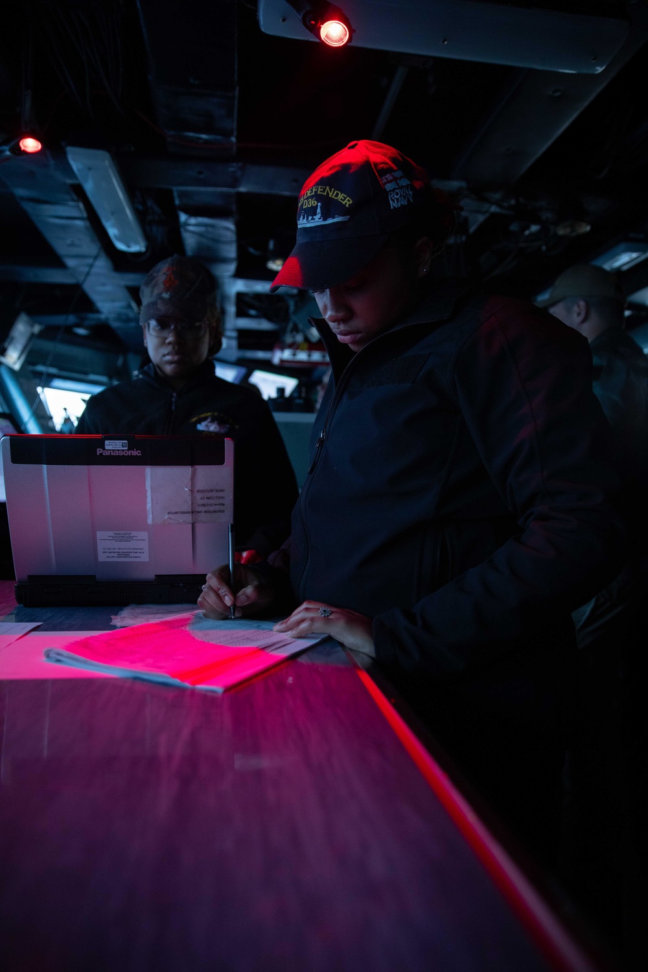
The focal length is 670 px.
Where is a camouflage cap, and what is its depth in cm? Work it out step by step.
Location: (584, 285)
Edges: (535, 301), (619, 281)
Size in the image = √((619 − 535)² + (301 − 281)²) = 86 px
Real size ≈ 26.2 cm
Depth = focal length × real size ÷ size in the image = 670 × 26.2 ÷ 86 = 204.1 cm
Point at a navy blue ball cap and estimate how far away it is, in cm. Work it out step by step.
Location: (354, 214)
Edges: (274, 289), (408, 159)
Size in the image = √((408 − 274)² + (289 − 159)²) = 187 px
Real size ≈ 25.6 cm
Depth = focal length × real size ÷ size in the image = 670 × 25.6 ÷ 187 = 91.7 cm
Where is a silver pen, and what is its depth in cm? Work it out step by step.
Location: (231, 567)
Edges: (231, 523), (232, 619)
Size in the image = √((232 − 231)² + (619 − 523)²) = 96 px
Real size ≈ 14.2 cm
Depth = focal length × real size ÷ size in the image = 670 × 14.2 ÷ 96 = 99.1 cm
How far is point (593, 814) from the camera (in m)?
1.38
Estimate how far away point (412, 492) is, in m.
0.85
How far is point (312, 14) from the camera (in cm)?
145.8
